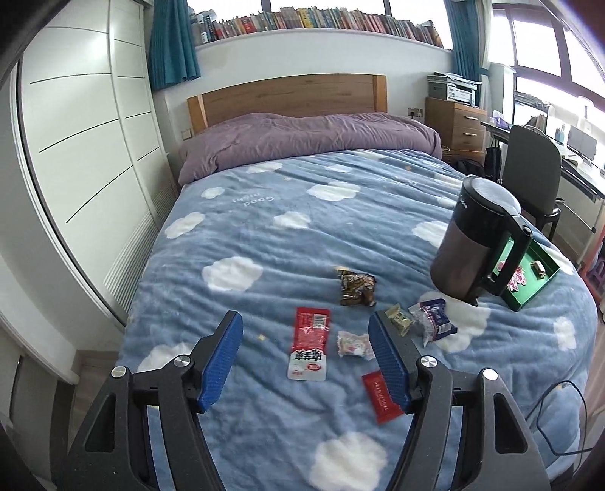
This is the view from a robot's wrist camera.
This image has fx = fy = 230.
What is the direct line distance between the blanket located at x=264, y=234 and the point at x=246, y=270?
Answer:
roughly 14.0 centimeters
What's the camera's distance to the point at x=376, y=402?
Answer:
roughly 29.2 centimeters
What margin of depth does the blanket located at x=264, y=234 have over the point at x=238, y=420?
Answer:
roughly 34.9 centimeters
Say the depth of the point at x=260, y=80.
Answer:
roughly 131.4 centimeters
